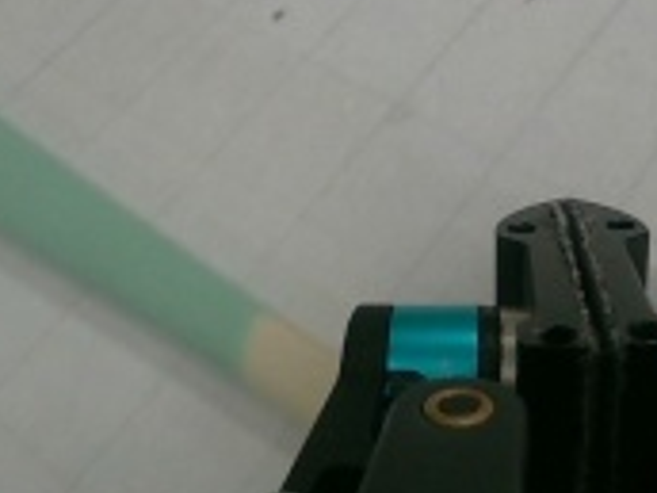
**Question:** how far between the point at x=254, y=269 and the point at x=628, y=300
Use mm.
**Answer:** Roughly 63 millimetres

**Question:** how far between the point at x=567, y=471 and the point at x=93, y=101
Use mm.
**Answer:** Roughly 106 millimetres

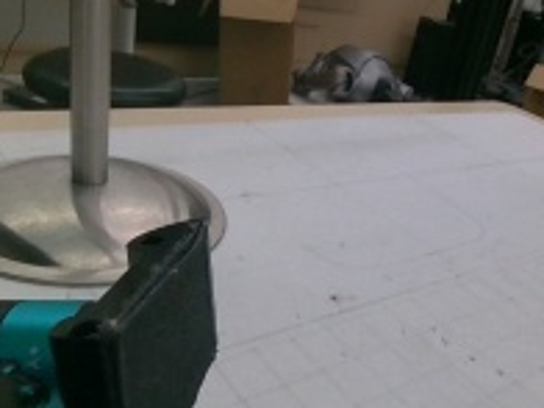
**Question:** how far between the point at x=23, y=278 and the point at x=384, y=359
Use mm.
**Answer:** Roughly 168 millimetres

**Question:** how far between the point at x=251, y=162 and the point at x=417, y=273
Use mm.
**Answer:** Roughly 167 millimetres

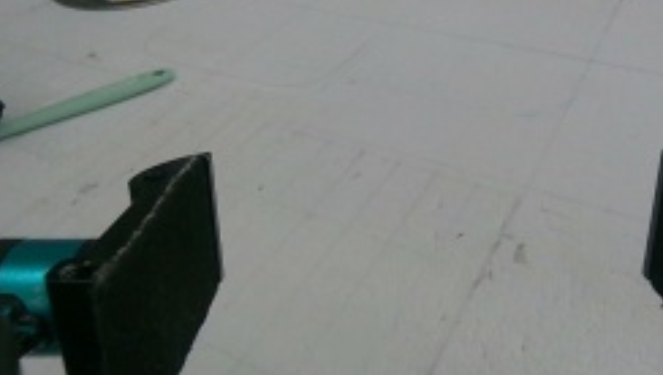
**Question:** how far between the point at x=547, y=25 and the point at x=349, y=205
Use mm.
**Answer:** Roughly 207 millimetres

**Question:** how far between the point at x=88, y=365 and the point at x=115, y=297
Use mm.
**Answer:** Roughly 8 millimetres

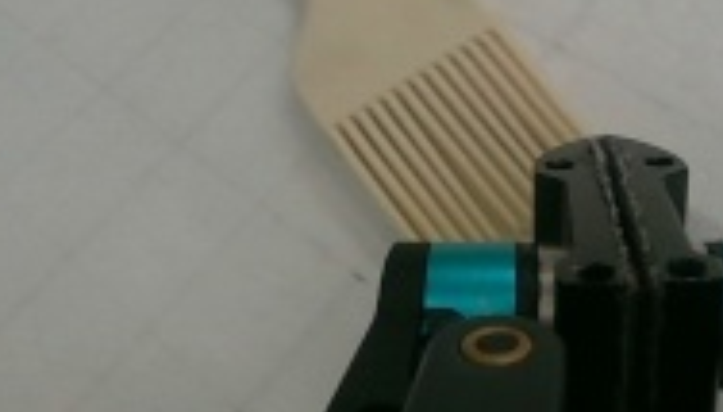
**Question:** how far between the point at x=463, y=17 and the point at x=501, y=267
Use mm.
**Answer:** Roughly 64 millimetres

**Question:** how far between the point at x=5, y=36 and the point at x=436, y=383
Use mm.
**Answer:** Roughly 127 millimetres

